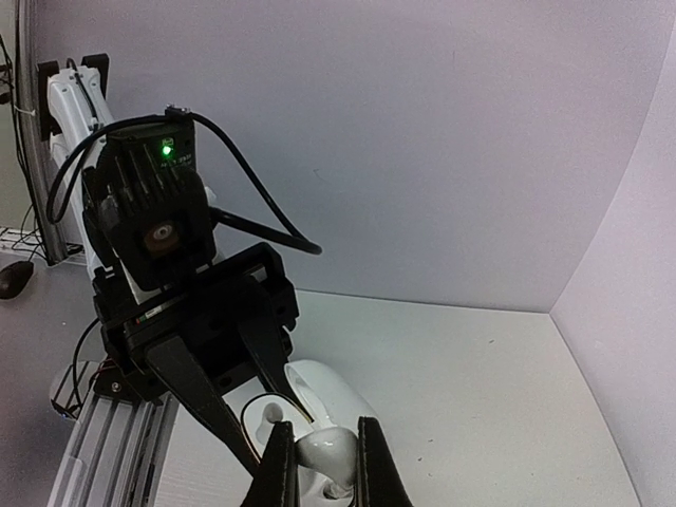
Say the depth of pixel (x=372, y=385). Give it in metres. The camera is 0.512 metres from pixel (x=372, y=385).
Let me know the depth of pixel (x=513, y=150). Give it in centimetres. Roughly 51.6 centimetres.
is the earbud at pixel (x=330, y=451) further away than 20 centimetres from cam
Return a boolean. False
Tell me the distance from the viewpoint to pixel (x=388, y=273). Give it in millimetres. The depth is 646 millimetres.
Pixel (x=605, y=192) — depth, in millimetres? 555 millimetres or so.
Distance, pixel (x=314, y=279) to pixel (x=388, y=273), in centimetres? approx 13.3 centimetres
